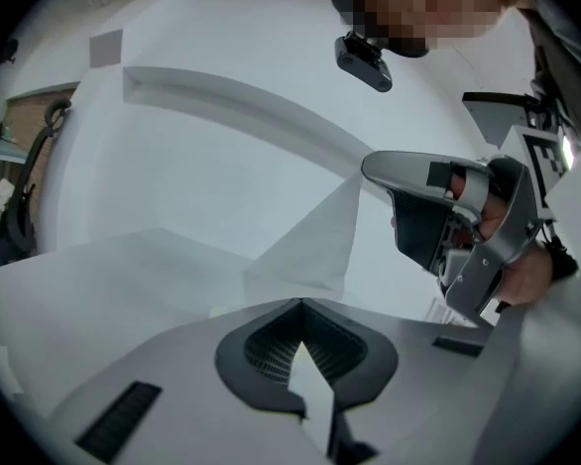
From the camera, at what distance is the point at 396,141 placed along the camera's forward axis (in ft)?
2.256

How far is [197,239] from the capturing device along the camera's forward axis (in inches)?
28.32

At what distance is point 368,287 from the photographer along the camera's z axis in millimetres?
1013

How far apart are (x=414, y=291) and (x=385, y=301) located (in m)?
0.453

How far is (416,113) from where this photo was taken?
27.68 inches

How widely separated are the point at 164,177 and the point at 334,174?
0.947 meters

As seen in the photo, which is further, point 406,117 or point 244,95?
point 406,117

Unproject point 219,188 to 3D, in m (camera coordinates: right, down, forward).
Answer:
(-0.361, -0.218, 0.706)

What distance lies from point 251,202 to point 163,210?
47.9cm

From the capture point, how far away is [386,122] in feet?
2.153

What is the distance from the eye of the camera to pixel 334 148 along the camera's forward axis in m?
0.794

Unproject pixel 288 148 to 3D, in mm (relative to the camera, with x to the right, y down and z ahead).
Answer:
(-17, -459, 746)

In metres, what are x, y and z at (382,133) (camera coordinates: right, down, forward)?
(0.514, -0.562, 0.660)

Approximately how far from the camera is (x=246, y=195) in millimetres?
741

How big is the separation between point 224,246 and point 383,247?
1.054 metres

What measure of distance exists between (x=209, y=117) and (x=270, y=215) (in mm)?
638

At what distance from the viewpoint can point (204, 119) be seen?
62.4 cm

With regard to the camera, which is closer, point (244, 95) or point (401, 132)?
point (244, 95)

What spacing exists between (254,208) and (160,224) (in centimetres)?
52.2

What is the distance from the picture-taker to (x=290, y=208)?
800 mm
